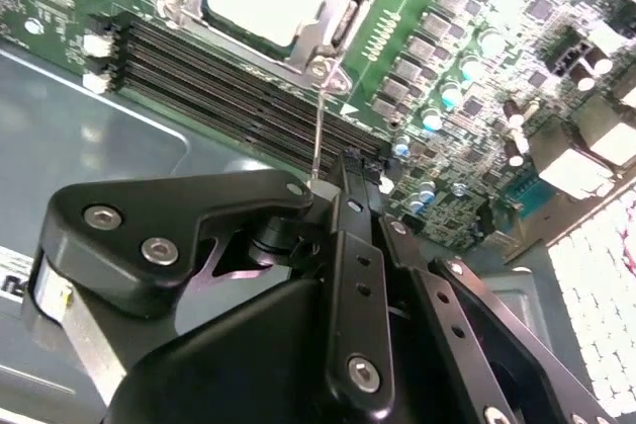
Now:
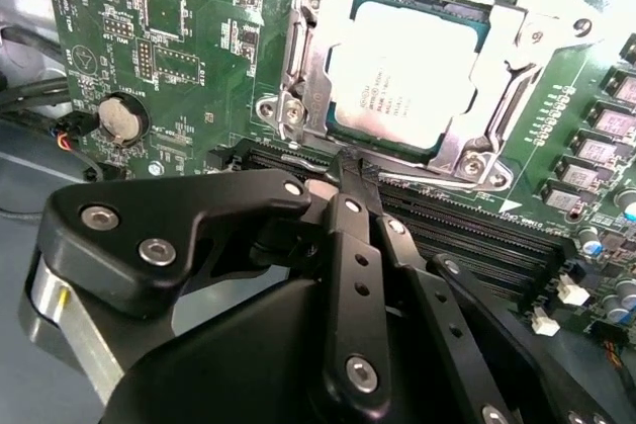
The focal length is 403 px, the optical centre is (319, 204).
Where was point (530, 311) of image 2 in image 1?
hidden
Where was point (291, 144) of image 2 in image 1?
[169, 23]
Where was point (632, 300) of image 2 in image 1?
[425, 195]
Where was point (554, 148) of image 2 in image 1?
[383, 64]
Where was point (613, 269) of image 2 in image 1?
[418, 172]
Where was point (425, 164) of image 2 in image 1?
[282, 61]
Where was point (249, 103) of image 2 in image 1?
out of view
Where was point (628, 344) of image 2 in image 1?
[422, 232]
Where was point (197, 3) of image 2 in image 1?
out of view
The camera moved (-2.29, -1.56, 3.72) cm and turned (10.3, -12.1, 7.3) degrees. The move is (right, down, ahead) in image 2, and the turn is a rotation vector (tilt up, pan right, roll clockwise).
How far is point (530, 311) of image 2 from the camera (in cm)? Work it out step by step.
Same point in image 1: hidden, so can't triangulate
Depth by eye ≈ 16.8 cm
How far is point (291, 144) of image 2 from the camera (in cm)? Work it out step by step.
Same point in image 1: (169, 23)
Lens distortion: small
Without the rotation = (169, 23) rotated by (-10.3, 12.1, -7.3) degrees = (251, 125)
Parallax in x = 251 - 291 = -40 px
Pixels from centre = 251 - 319 = -68 px
Depth = (focal length × move right - pixels from centre × move ahead) / parallax = (403 × (-2.29) - (-68) × 3.72) / (-40) = (-922.87 - (-252.96)) / (-40) = -669.91 / (-40) = 16.7 cm
